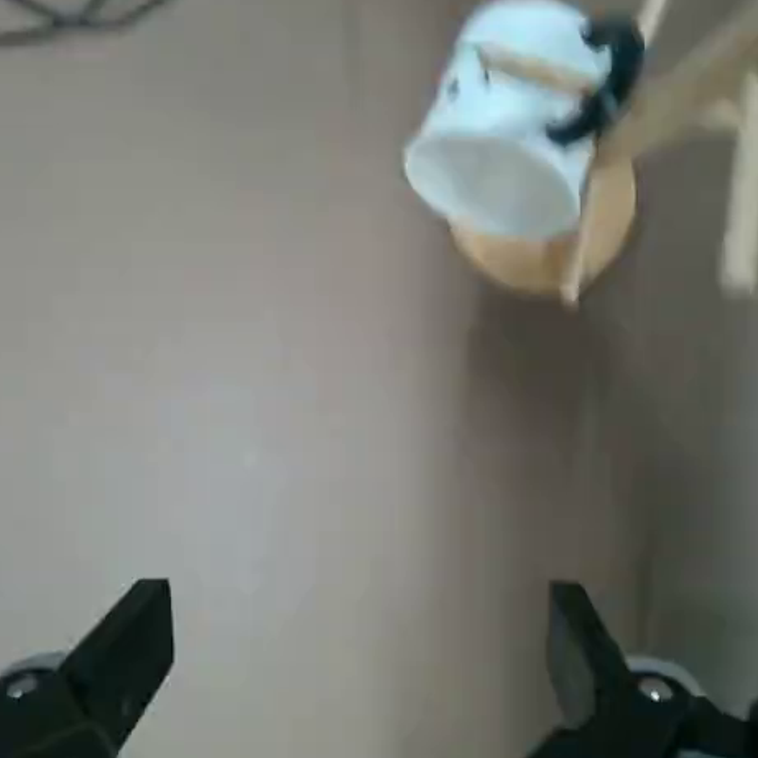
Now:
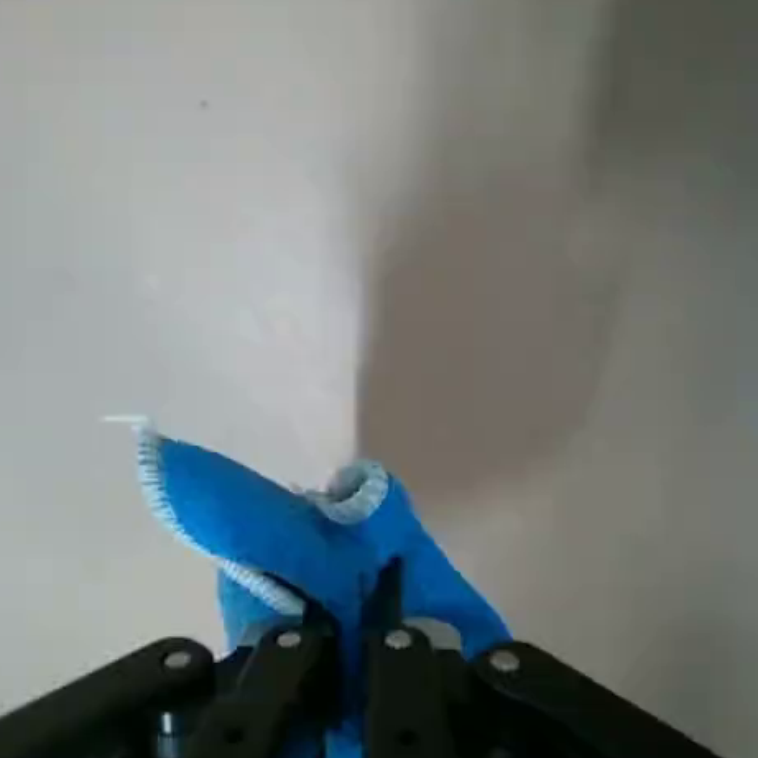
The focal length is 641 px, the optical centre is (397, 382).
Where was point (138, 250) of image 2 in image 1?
[242, 417]
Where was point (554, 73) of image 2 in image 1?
[440, 339]
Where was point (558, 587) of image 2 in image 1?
[459, 595]
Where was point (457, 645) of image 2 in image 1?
on the gripper
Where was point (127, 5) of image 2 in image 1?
[250, 309]
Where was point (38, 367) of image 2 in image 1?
[177, 479]
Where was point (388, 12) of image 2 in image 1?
[368, 315]
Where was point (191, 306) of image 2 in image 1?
[266, 445]
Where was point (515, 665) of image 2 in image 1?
on the gripper
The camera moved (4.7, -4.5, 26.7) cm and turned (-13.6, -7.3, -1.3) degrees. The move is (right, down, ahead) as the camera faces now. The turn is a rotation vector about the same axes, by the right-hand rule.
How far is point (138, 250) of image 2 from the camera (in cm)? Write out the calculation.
In image 1: (242, 417)
Lens distortion: small
Corrected for the turn = (242, 417) rotated by (13.6, 7.3, 1.3) degrees = (326, 262)
Disparity in x = 326 - 138 = 188 px
Pixels from centre = 326 - 397 = -71 px
Depth = (focal length * move right - pixels from centre * move ahead) / disparity = (641 * 4.7 - (-71) * 26.7) / 188 = (3012.7 - (-1895.7)) / 188 = 4908.4 / 188 = 26.1 cm
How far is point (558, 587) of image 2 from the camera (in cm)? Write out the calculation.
In image 1: (459, 595)
Lens distortion: small
Corrected for the turn = (459, 595) rotated by (13.6, 7.3, 1.3) degrees = (535, 440)
Disparity in y = 440 - 587 = -147 px
Pixels from centre = 440 - 382 = 58 px
Depth = (focal length * move down - pixels from centre * move ahead) / disparity = (641 * (-4.5) - 58 * 26.7) / (-147) = (-2884.5 - 1548.6) / (-147) = -4433.1 / (-147) = 30.2 cm
